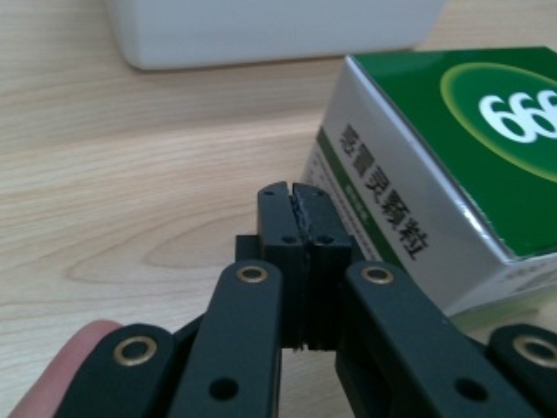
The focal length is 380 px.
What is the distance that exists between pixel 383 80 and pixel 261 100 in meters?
0.106

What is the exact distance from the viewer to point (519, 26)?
36.9 centimetres

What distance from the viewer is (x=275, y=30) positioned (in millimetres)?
217

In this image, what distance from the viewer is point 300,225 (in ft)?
0.298

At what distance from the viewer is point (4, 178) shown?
0.151 m

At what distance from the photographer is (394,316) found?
0.064 metres

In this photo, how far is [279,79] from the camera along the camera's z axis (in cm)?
23.6

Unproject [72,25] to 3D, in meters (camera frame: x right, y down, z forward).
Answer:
(-0.133, -0.119, 0.232)

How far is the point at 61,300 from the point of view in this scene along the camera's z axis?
0.126 metres

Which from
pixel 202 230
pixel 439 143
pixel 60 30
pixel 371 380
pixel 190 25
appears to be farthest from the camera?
pixel 60 30

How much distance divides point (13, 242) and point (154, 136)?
80 millimetres

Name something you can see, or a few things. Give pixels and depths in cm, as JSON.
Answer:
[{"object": "green box", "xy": [484, 164], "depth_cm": 10.7}]

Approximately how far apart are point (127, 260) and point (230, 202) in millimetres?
51

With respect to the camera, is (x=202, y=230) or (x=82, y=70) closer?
(x=202, y=230)

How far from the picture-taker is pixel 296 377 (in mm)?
126

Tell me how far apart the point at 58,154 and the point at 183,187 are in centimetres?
6.0

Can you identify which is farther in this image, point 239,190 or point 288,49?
point 288,49

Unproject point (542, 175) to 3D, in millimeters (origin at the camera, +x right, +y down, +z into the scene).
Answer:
(73, -9, 109)
